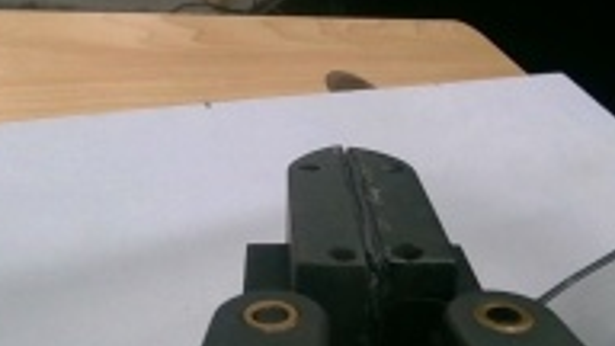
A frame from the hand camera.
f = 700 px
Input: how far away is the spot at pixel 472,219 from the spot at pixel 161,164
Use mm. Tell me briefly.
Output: Roughly 169 millimetres.
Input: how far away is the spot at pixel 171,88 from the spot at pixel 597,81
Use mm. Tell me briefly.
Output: Roughly 907 millimetres.
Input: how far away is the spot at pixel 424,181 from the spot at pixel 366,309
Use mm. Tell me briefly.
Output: Roughly 300 millimetres.
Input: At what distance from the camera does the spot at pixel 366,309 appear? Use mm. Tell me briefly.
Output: Estimated at 77 millimetres.
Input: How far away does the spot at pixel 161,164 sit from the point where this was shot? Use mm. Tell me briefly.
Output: Roughly 280 millimetres from the viewpoint.
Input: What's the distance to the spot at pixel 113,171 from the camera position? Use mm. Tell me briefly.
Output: Somewhere near 264 millimetres.
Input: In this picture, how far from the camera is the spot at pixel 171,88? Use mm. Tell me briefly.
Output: The camera is 364 millimetres from the spot at pixel 171,88.
